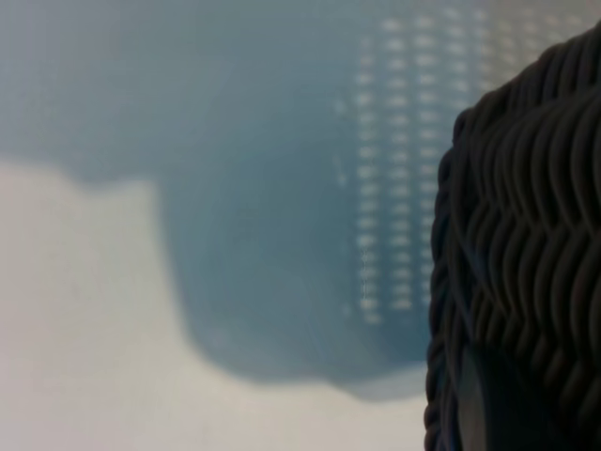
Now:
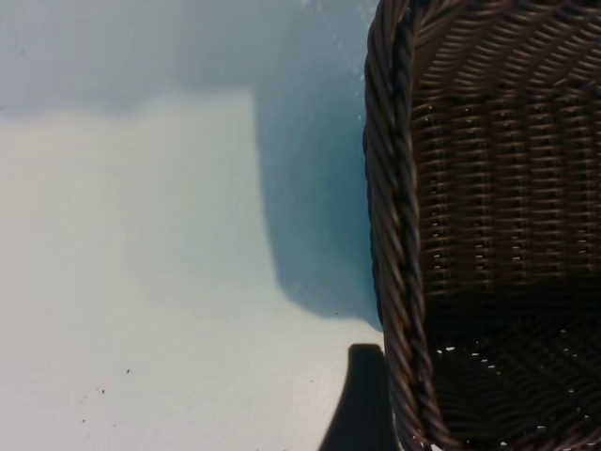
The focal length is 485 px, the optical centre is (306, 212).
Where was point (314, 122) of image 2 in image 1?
[298, 145]
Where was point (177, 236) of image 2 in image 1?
[68, 310]
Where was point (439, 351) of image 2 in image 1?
out of view
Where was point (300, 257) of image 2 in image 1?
[258, 340]
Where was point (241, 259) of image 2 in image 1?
[171, 344]
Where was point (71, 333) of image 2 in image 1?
out of view
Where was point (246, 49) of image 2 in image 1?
[207, 21]
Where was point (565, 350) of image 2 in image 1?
out of view
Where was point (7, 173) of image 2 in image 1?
out of view
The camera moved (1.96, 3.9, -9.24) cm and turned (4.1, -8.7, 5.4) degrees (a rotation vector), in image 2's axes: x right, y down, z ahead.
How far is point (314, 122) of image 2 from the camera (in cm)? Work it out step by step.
Match in image 1: (298, 145)
Lens distortion: small
Corrected for the turn = (298, 145) rotated by (-4.1, 8.7, -5.4) degrees = (367, 177)
Shift in y = 177 - 122 = 55 px
Pixels from centre = 177 - 212 = -35 px
Depth = (focal length * move down - pixels from centre * move ahead) / shift = (485 * 3.9 - (-35) * (-9.24)) / 55 = (1891.5 - 323.4) / 55 = 1568.1 / 55 = 28.5 cm
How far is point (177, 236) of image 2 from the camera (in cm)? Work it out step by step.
Match in image 1: (68, 310)
Lens distortion: small
Corrected for the turn = (68, 310) rotated by (-4.1, 8.7, -5.4) degrees = (161, 358)
Shift in y = 358 - 236 = 122 px
Pixels from centre = 358 - 212 = 146 px
Depth = (focal length * move down - pixels from centre * move ahead) / shift = (485 * 3.9 - 146 * (-9.24)) / 122 = (1891.5 - (-1349.04)) / 122 = 3240.54 / 122 = 26.6 cm
